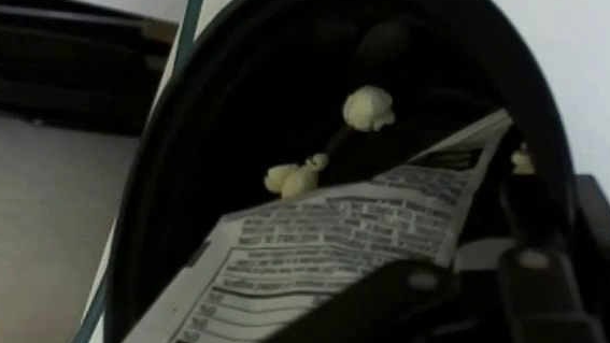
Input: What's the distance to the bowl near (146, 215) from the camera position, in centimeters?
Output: 25.3 cm.
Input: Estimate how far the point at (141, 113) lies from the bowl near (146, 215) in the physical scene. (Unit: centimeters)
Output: 137.8 cm.
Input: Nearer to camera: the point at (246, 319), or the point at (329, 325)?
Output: The point at (329, 325).
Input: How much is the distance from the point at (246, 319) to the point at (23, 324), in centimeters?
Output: 103.6 cm.
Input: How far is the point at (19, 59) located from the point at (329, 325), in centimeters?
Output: 161.2 cm.
